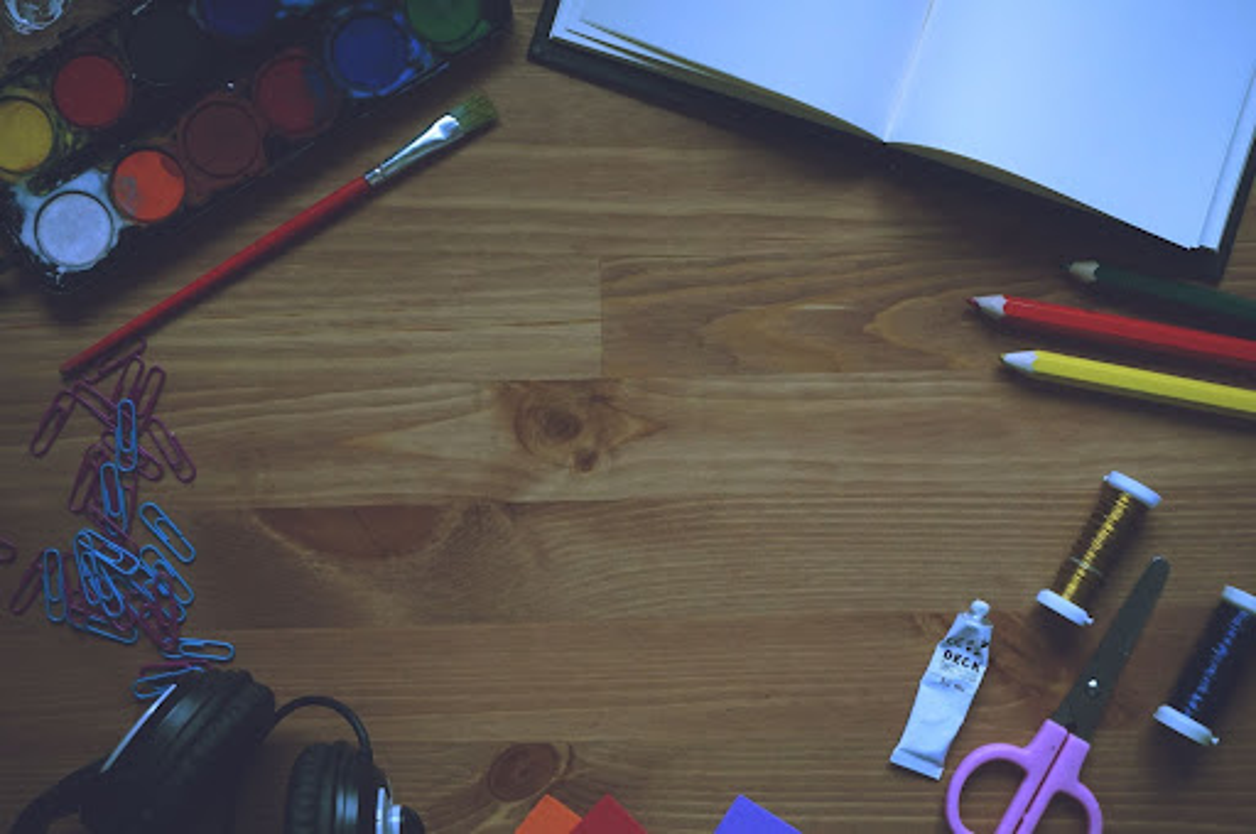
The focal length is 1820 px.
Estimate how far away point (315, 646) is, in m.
0.672
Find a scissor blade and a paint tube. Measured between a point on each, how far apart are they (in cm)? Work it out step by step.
Scissor blade: at (1112, 656), depth ≈ 67.0 cm
Paint tube: at (945, 692), depth ≈ 67.3 cm
Difference across the image ≈ 6.3 cm
Depth difference = 67.3 - 67.0 = 0.3 cm
Distance = √(difference across the image² + depth difference²) = √(6.3² + 0.3²) = 6.3 cm
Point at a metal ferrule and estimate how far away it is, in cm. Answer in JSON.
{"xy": [418, 150], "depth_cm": 67.6}
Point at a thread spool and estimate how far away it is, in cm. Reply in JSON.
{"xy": [1097, 548], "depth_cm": 66.8}
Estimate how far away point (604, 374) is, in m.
0.680
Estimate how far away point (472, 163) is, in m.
0.681
